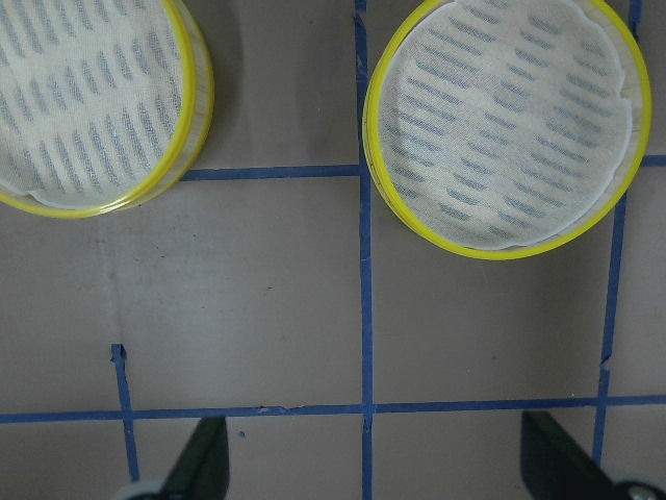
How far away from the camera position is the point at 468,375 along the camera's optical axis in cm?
48.5

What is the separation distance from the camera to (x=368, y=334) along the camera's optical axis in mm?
476

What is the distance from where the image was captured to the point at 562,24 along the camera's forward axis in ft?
1.28

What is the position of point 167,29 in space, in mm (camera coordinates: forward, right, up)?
(394, -137, 179)

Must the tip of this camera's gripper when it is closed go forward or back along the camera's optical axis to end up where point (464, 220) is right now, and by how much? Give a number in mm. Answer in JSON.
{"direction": "forward", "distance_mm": 268}

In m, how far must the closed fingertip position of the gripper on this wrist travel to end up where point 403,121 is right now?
0.30

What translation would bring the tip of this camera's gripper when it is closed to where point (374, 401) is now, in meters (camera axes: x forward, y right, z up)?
(0.330, 0.028, -0.096)

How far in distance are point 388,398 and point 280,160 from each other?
0.26 m

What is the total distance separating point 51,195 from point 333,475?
1.256ft

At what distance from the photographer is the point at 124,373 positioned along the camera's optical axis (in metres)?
0.48

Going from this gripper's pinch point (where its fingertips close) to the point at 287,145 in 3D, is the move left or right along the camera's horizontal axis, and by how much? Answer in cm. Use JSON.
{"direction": "left", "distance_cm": 5.5}

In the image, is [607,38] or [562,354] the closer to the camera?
[607,38]

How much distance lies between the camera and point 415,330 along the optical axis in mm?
475

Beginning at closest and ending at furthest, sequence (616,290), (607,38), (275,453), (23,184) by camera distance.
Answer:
(607,38) < (23,184) < (616,290) < (275,453)

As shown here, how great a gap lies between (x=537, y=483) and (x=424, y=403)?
368mm

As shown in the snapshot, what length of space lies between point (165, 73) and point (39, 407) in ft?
1.18

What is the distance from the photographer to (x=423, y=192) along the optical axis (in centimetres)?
42.3

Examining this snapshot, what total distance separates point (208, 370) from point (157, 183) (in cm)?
19.9

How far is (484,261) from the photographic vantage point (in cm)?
46.2

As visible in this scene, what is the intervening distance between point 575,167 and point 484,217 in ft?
0.29

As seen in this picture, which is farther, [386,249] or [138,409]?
[138,409]

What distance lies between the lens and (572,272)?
0.46m

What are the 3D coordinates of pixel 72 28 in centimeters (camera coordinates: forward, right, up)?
(39.6, -21.6, 18.2)

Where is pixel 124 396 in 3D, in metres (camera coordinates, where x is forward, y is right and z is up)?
(0.490, -0.213, -0.148)

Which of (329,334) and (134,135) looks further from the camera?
(329,334)

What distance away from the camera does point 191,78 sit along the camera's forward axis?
0.37 m

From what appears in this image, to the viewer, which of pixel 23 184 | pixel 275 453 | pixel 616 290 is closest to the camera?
pixel 23 184
